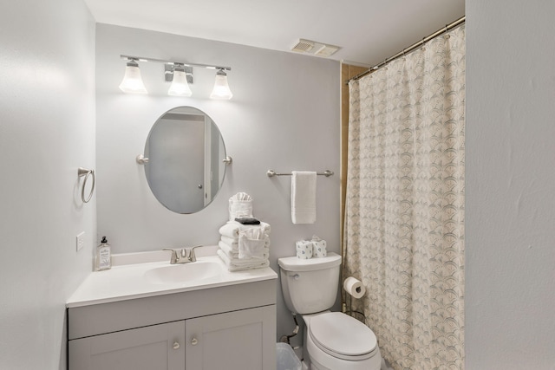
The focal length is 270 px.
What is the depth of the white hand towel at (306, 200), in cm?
201.0
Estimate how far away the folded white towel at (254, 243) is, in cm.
159.8
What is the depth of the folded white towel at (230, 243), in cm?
161.1
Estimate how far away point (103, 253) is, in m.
1.616
